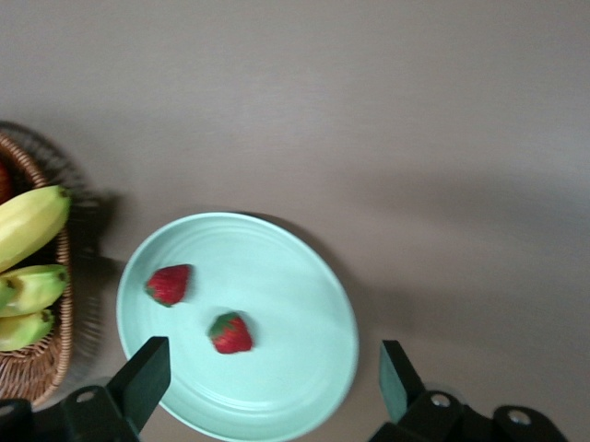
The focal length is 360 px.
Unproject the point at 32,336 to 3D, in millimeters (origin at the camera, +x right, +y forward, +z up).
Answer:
(-220, 294, -93)

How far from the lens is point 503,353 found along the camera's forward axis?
10.34 inches

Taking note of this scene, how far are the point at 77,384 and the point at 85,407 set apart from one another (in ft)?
1.08

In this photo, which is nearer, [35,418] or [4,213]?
[35,418]

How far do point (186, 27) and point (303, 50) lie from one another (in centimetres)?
9.1

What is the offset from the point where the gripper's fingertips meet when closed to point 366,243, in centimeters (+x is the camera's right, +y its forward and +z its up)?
(6.2, 10.4, 4.8)

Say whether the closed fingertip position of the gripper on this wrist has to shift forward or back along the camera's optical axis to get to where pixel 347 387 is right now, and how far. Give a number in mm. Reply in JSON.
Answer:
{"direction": "forward", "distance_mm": 103}

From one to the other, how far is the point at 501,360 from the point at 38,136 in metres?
0.42

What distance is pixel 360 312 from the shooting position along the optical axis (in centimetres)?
28.0

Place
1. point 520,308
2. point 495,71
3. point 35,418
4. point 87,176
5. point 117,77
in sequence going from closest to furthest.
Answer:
point 35,418, point 495,71, point 520,308, point 117,77, point 87,176

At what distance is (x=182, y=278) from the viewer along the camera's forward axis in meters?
0.29

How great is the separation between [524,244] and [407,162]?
98 millimetres

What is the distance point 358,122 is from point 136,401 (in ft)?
0.69

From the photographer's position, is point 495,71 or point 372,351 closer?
point 495,71

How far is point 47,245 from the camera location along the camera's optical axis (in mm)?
286

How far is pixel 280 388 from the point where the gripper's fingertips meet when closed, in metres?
0.16

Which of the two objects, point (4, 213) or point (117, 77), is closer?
point (4, 213)

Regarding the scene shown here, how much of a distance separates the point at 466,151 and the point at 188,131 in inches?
8.05

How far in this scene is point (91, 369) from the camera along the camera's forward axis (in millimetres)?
352

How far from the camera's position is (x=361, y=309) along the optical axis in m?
0.28

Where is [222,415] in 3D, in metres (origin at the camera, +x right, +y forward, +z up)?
(-0.066, 0.311, -0.168)

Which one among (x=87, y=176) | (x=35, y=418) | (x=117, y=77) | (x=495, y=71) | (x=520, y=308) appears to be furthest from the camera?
(x=87, y=176)

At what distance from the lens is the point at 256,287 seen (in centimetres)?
29.0

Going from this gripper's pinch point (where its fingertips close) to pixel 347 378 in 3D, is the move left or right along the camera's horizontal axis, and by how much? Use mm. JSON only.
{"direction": "right", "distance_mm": 47}

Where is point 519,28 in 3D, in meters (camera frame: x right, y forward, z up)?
(0.138, 0.220, 0.123)

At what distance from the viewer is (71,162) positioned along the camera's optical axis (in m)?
0.31

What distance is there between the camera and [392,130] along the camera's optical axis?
248 mm
